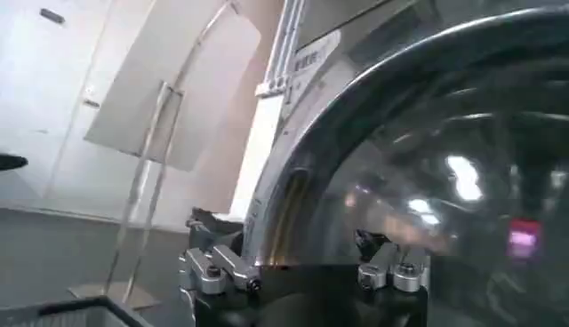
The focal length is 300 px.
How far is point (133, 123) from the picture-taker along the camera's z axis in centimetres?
132.9

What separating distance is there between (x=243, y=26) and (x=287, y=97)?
1.278 m

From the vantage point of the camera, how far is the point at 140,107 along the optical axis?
1331 mm

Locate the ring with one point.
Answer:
(289, 179)

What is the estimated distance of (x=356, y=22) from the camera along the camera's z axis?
406 mm

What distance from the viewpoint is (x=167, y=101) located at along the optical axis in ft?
4.627

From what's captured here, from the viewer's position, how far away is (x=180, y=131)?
1.506m

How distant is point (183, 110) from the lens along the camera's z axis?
1.482 m

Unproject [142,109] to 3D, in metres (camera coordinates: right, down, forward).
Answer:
(-0.664, -0.272, 1.338)

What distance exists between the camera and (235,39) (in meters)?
1.579

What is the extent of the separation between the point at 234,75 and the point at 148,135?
578mm

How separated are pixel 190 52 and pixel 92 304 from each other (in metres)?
1.129

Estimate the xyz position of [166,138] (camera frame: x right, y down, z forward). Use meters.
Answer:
(-0.601, -0.154, 1.453)

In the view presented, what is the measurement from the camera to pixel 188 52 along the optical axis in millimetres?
1417
